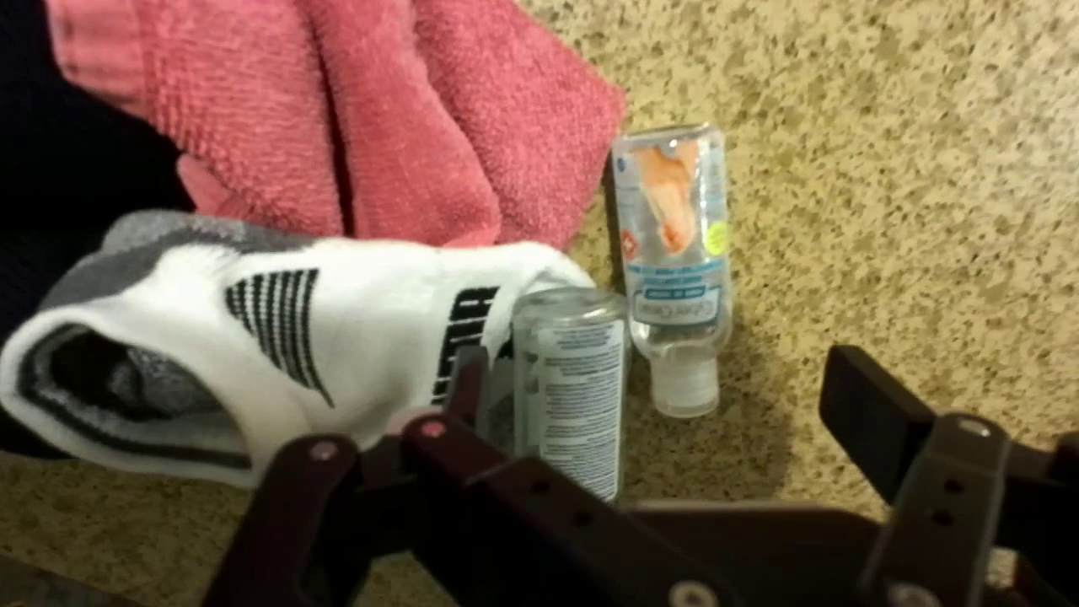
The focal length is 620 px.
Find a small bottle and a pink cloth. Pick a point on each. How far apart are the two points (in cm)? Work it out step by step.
Small bottle: at (571, 327), depth ~ 18.3 cm
Pink cloth: at (376, 119), depth ~ 16.5 cm
Offset across the image ~ 7.7 cm
Depth offset = 18.3 - 16.5 = 1.8 cm
Total distance = sqrt(offset across the image**2 + depth offset**2) = sqrt(7.7**2 + 1.8**2) = 7.9 cm
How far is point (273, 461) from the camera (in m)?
0.10
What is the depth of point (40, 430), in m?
0.13
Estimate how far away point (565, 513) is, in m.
0.09
